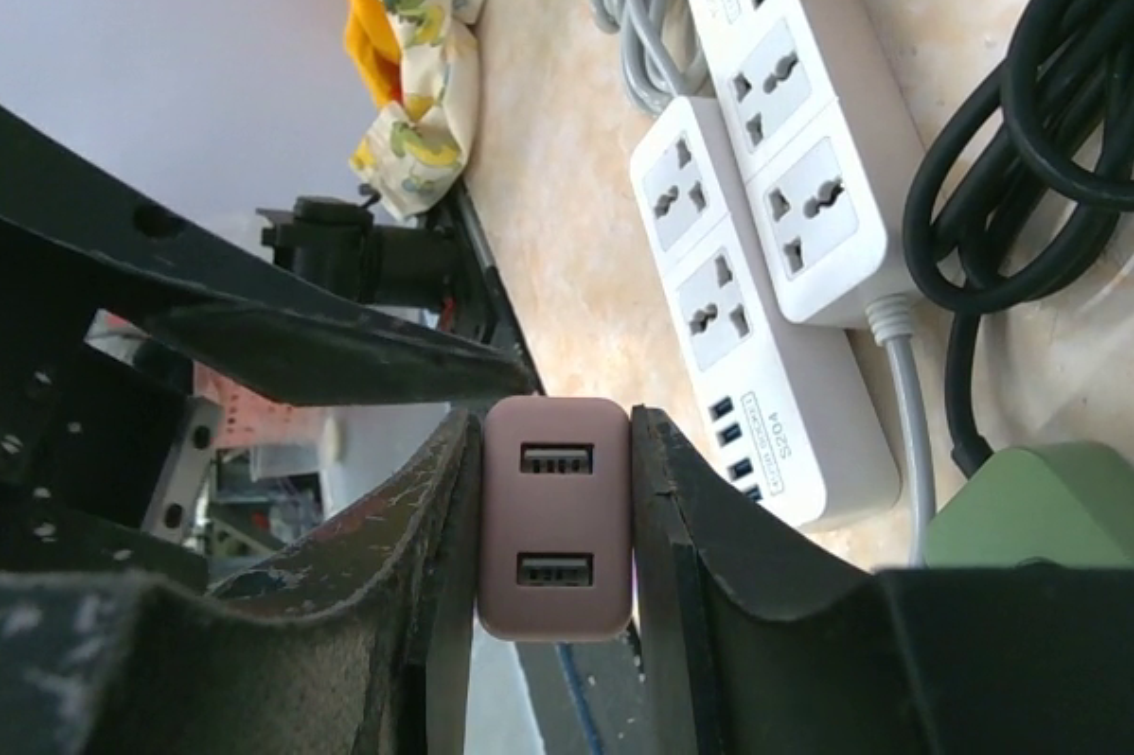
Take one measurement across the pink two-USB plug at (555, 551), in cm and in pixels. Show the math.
Physical size ~ 3.9 cm
Endpoints: (555, 398), (555, 642)
Size in the image = 642 - 398 = 244 px
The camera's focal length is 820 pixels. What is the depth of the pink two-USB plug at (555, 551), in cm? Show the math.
Distance = focal length * physical size / size in the image = 820 * 3.9 / 244 = 13.1 cm
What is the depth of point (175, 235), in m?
0.163
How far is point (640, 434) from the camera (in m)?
0.127
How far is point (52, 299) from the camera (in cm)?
16.5
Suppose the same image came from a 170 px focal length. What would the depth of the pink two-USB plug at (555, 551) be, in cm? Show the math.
Distance = focal length * physical size / size in the image = 170 * 3.9 / 244 = 2.7 cm
